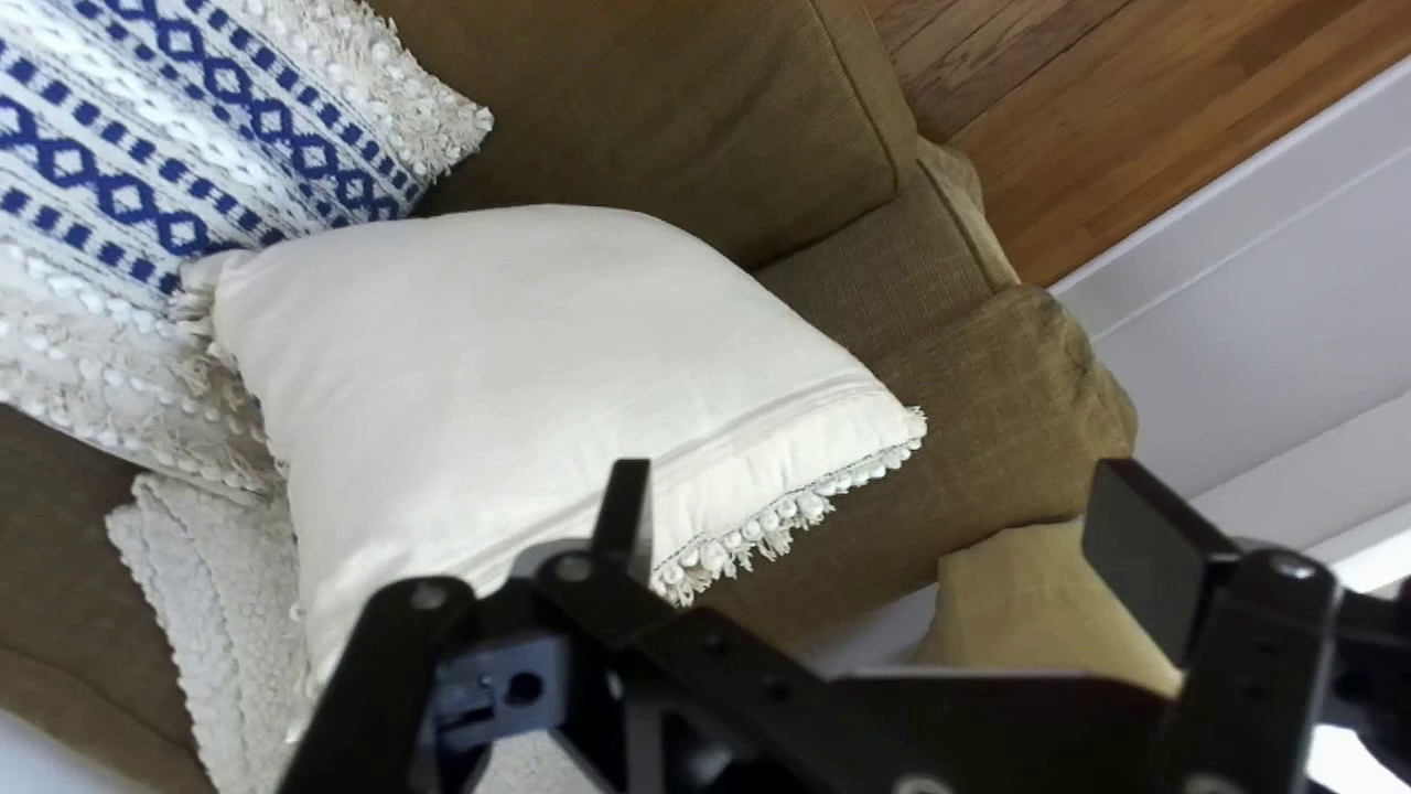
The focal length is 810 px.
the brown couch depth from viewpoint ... 793 millimetres
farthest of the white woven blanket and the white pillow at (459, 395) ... the white woven blanket
